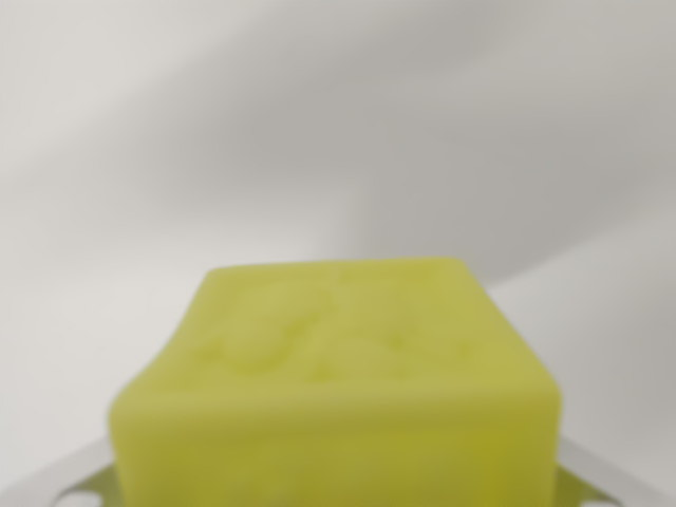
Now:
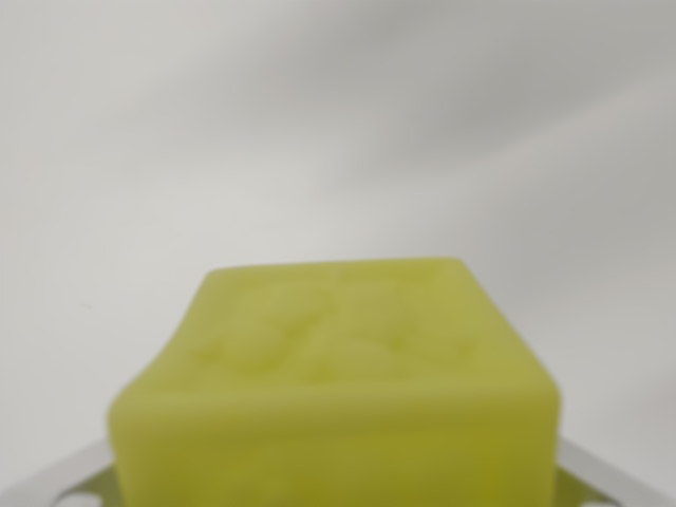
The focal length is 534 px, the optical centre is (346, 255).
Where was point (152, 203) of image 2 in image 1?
[10, 286]
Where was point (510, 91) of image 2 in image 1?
[640, 93]
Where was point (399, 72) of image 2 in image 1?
[440, 59]
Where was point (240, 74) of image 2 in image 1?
[151, 63]
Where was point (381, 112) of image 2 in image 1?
[406, 131]
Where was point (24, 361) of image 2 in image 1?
out of view
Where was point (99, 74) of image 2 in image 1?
out of view
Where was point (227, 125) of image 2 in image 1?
[133, 153]
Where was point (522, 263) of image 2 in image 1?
[643, 385]
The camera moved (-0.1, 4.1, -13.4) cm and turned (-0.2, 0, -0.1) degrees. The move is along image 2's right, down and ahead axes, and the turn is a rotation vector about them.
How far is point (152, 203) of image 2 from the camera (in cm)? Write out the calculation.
In image 1: (10, 286)
Lens distortion: small
With the camera's turn undone = (10, 286) rotated by (0.2, 0, 0.1) degrees = (10, 284)
Parallax in x = 10 - 152 = -142 px
Pixels from centre = 10 - 346 = -336 px
Depth = (focal length * move right - pixels from centre * move ahead) / parallax = (534 * (-0.1) - (-336) * (-13.4)) / (-142) = (-53.4 - 4502.4) / (-142) = -4555.8 / (-142) = 32.1 cm
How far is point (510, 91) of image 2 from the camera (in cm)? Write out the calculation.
In image 1: (640, 93)
Lens distortion: small
With the camera's turn undone = (640, 93) rotated by (0.2, 0, 0.1) degrees = (641, 91)
Parallax in x = 641 - 510 = 131 px
Pixels from centre = 641 - 346 = 295 px
Depth = (focal length * move right - pixels from centre * move ahead) / parallax = (534 * (-0.1) - 295 * (-13.4)) / 131 = (-53.4 - (-3953)) / 131 = 3899.6 / 131 = 29.8 cm
